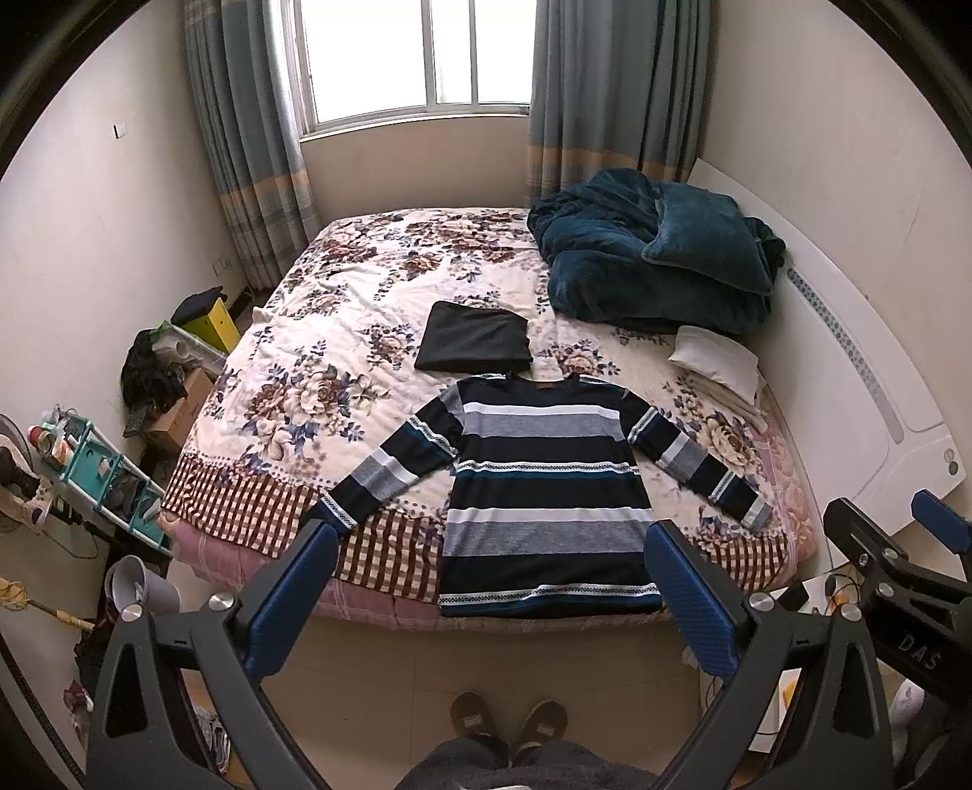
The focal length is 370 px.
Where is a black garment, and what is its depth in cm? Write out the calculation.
Position in the image: (463, 338)
Endpoints: (424, 334), (528, 343)
Apparent size = √((528 − 424)² + (343 − 334)²) = 104 px
Actual size ≈ 30.1 cm
Depth = focal length × actual size ÷ apparent size = 370 × 30.1 ÷ 104 = 107.1 cm
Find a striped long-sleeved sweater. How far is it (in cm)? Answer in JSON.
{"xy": [548, 522], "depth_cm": 71.8}
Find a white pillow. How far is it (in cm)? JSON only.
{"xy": [717, 358], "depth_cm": 95.6}
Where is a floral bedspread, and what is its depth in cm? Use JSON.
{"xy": [322, 377], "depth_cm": 98.4}
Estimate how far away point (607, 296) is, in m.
1.07
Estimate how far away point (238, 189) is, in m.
1.52
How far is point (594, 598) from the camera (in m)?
0.64
